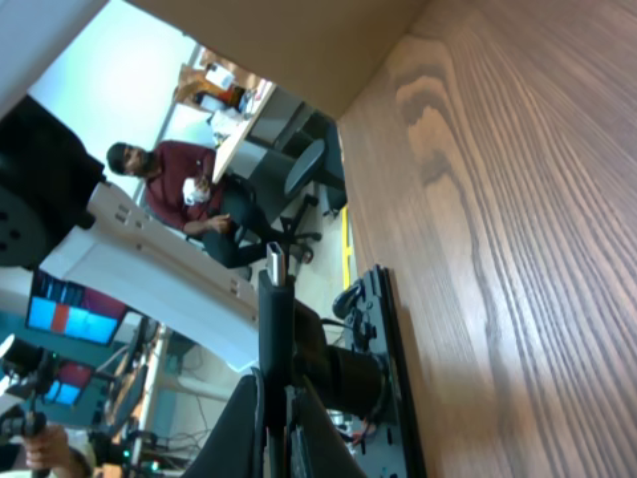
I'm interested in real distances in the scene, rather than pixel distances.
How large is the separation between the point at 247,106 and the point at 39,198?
6.368ft

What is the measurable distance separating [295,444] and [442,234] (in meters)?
0.444

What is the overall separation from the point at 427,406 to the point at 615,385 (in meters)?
0.165

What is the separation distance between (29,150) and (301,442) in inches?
9.81

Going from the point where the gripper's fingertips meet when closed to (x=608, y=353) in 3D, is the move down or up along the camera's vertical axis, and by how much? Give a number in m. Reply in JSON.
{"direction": "down", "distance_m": 0.043}

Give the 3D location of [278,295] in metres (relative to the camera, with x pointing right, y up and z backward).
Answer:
(-0.009, -0.012, -0.092)

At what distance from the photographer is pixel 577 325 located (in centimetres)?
33.1

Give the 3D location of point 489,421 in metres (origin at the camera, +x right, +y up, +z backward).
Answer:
(0.138, -0.149, -0.364)

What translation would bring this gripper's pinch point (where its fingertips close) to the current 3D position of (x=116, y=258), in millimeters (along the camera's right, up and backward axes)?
(-126, 22, -181)

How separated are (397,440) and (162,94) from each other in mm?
2979

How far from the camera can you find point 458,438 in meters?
0.382

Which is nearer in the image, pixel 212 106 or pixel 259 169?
pixel 212 106

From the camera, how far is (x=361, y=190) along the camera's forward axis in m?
0.671

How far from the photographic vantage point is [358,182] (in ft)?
2.243

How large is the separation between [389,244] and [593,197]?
246mm

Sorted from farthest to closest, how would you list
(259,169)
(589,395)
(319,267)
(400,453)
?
1. (259,169)
2. (319,267)
3. (400,453)
4. (589,395)

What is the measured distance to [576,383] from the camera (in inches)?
12.54

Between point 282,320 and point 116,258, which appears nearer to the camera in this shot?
point 282,320

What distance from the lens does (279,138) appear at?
8.031ft

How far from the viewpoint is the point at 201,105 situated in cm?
213.5

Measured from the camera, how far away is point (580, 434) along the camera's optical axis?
305 mm

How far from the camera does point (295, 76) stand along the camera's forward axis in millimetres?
766

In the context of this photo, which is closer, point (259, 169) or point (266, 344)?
point (266, 344)

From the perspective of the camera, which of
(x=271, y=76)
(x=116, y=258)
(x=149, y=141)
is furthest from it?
(x=149, y=141)

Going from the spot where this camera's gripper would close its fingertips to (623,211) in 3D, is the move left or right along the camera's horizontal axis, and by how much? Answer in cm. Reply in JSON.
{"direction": "right", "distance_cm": 22.9}

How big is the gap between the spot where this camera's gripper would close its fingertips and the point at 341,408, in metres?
0.350

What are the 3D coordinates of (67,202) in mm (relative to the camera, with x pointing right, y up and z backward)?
(-151, 22, -245)
